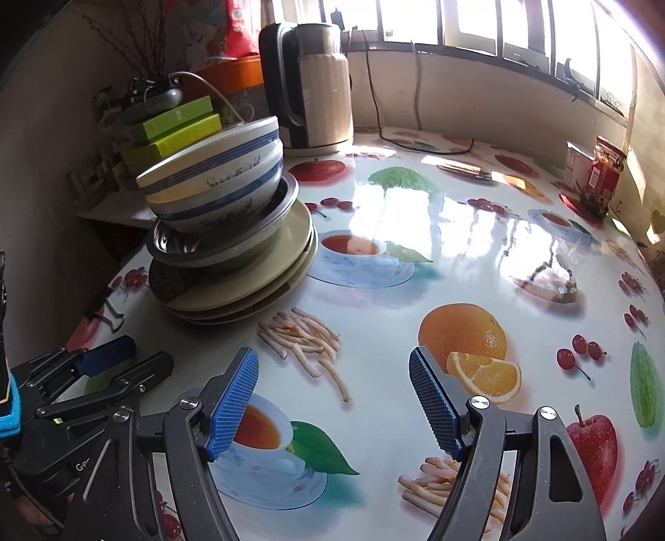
What distance is pixel (x=382, y=179) from the camera at in centimetres?
30.5
Please identify which of pixel (x=316, y=147) and pixel (x=284, y=122) is nearest the camera.
pixel (x=284, y=122)
Which has more distance from the camera: pixel (x=435, y=458) or pixel (x=299, y=89)?
pixel (x=299, y=89)
Would you say pixel (x=451, y=469) sits under 5.8 cm away from the camera? (Y/N)
N
Compute the depth of pixel (x=511, y=453) in camera coordinates. Answer in centimetres.
9.4
I need the actual distance from pixel (x=435, y=458) to pixel (x=316, y=147), not the on-screen one. Answer in centimetres.
42.1
